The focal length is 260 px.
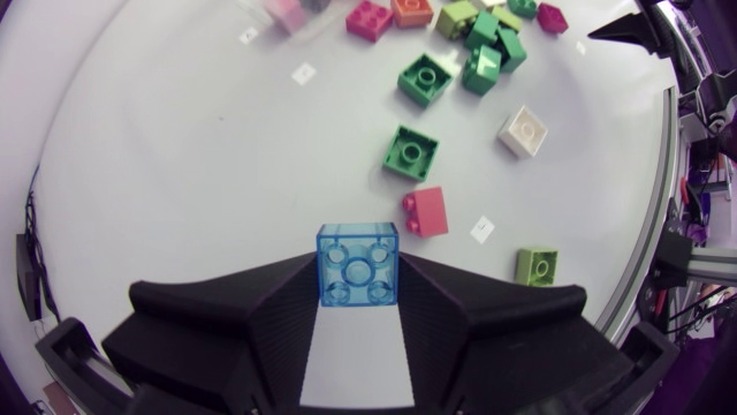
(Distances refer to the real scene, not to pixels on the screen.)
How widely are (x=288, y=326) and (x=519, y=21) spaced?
28.6 centimetres

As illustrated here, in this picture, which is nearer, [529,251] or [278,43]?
[529,251]

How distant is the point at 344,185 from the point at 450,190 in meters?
0.083

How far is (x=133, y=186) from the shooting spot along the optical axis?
0.206 meters

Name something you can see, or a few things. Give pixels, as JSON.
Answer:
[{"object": "clear blue brick", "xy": [358, 265]}]

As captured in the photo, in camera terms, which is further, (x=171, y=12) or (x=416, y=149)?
(x=171, y=12)

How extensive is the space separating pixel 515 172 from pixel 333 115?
0.529 ft

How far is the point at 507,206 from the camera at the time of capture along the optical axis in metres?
0.193

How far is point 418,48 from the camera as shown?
207mm

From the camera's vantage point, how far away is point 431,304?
0.060 meters

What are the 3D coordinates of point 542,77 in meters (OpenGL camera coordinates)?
(0.191, 0.114, -0.202)

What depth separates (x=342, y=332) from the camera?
18.9cm

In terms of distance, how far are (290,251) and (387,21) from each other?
212mm

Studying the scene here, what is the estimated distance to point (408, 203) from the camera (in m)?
0.171

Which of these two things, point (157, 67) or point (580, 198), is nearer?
point (580, 198)

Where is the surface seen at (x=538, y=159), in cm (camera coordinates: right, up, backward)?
(16.4, 2.6, -19.5)

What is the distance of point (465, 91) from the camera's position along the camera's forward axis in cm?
20.2

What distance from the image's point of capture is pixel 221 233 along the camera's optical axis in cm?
19.9
